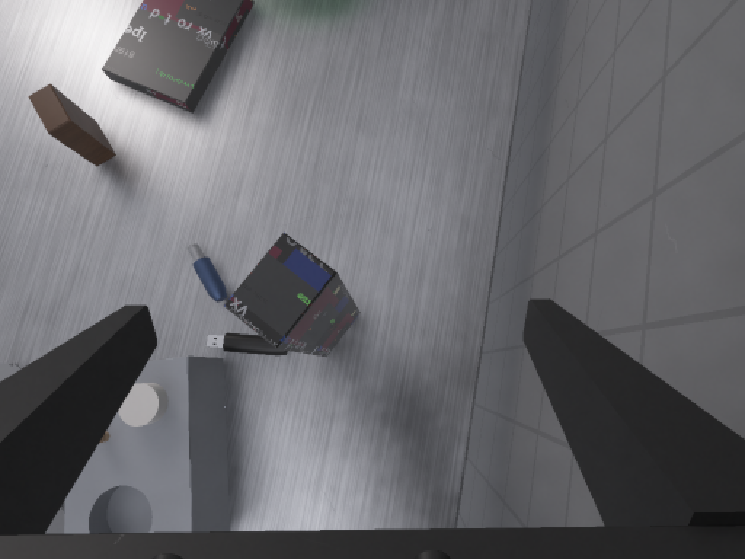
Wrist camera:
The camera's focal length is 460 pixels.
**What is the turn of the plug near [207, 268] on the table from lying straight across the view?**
About 58 degrees.

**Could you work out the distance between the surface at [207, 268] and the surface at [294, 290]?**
About 157 mm.

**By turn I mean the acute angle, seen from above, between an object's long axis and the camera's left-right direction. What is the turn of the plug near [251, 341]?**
About 5 degrees.

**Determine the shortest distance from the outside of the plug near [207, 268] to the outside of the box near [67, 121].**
About 97 mm.

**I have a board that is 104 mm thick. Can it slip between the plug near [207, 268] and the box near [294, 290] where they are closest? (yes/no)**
No.

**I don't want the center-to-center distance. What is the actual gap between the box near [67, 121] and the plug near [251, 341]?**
About 158 mm.

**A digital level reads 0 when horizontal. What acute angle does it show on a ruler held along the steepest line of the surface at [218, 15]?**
About 0 degrees.

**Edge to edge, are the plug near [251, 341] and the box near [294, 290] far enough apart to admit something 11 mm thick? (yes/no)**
No.

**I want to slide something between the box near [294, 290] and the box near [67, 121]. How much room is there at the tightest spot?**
About 191 mm.

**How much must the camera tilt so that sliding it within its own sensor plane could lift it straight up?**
About 79 degrees.

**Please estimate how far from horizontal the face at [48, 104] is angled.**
About 0 degrees.

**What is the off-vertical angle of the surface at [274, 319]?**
About 90 degrees.

